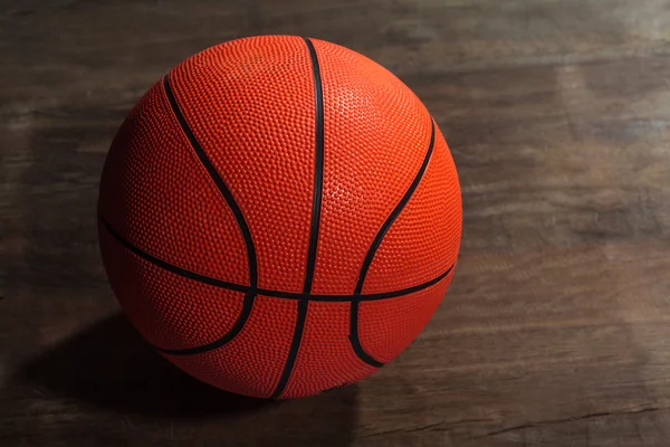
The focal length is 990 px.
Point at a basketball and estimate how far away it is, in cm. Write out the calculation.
Position in the image: (278, 217)
Edges: (101, 190), (459, 244)
Apparent span = sqrt((459 - 101)**2 + (244 - 190)**2) = 362 px
Actual span ~ 24.0 cm
Distance from the camera = focal length * actual span / apparent span = 990 * 24.0 / 362 = 65.6 cm
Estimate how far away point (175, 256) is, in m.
0.65
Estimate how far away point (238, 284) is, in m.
0.64
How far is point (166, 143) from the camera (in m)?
0.66
